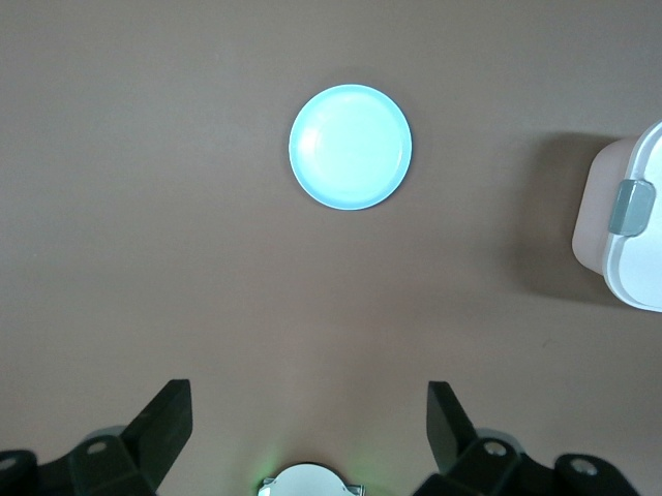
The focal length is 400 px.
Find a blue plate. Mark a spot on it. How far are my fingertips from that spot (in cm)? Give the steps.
Where the fingertips would meet: pixel (309, 403), depth ≈ 16.4 cm
Blue plate: pixel (349, 148), depth ≈ 61.8 cm
Ahead = object depth - fingertip depth = 61.8 - 16.4 = 45.4 cm
Right of the fingertips ≈ 3.3 cm
Down from the fingertips ≈ -22.3 cm
Distance = sqrt(ahead^2 + right^2 + down^2) = sqrt(45.4^2 + 3.3^2 + (-22.3)^2) = 50.7 cm
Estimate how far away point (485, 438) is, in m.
0.111
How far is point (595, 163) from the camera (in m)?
0.576
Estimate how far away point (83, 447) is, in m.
0.104
